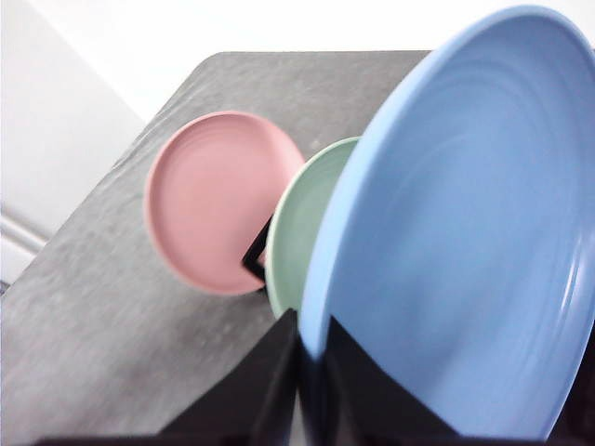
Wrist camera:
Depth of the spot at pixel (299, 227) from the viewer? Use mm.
It's about 334 mm away.
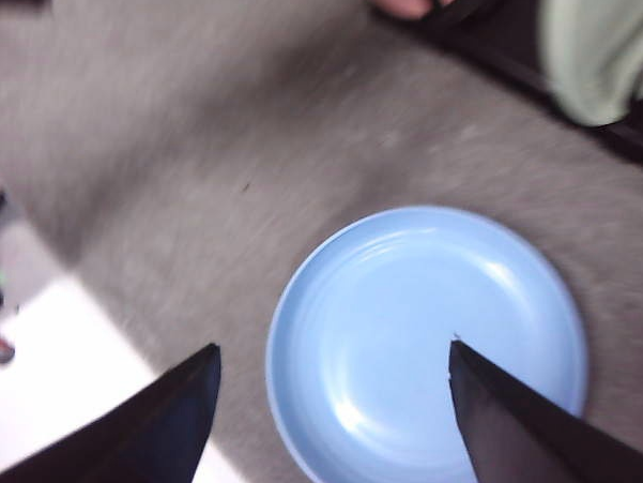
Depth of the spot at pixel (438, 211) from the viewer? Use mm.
It's about 333 mm away.
